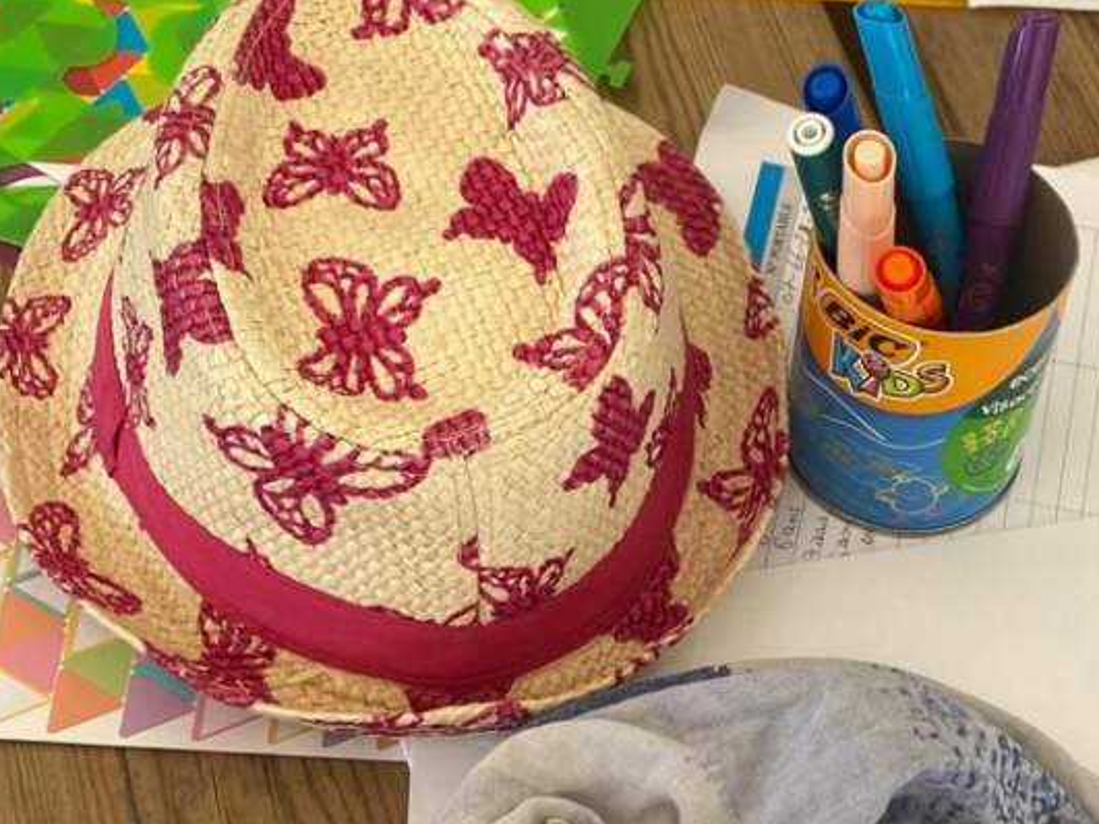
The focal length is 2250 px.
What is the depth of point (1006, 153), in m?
0.60
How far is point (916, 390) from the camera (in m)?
0.62
